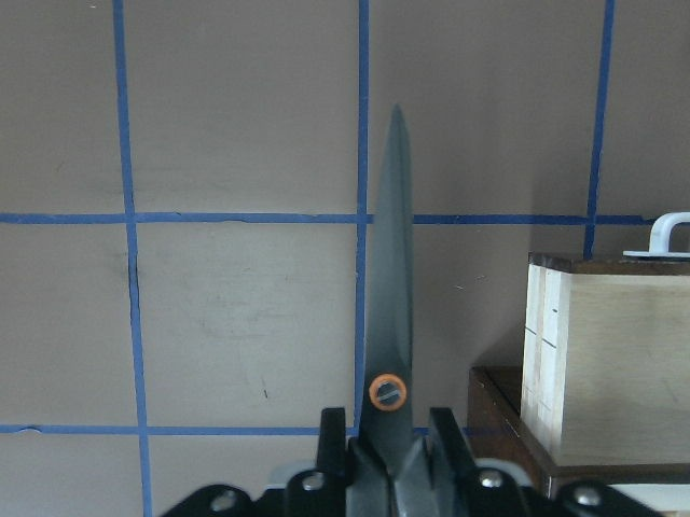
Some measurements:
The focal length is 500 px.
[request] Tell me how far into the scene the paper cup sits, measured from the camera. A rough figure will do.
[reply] Not visible.
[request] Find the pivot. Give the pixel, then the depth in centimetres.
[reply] [389, 390], 14 centimetres
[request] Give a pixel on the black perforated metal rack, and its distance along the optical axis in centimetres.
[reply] No black perforated metal rack in this image.
